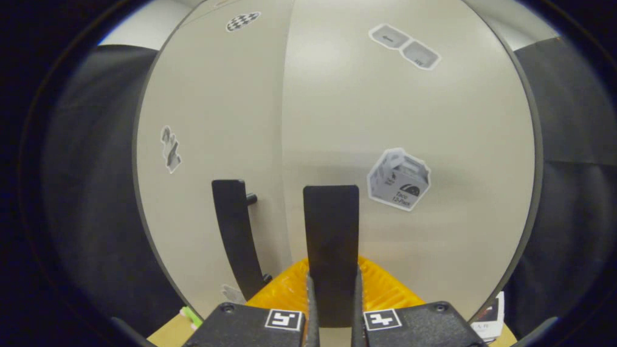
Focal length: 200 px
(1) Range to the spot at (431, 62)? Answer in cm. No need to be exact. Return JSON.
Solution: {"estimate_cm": 11}
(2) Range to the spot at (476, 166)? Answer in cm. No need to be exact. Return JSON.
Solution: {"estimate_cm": 11}
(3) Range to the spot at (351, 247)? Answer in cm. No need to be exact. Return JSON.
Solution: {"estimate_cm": 10}
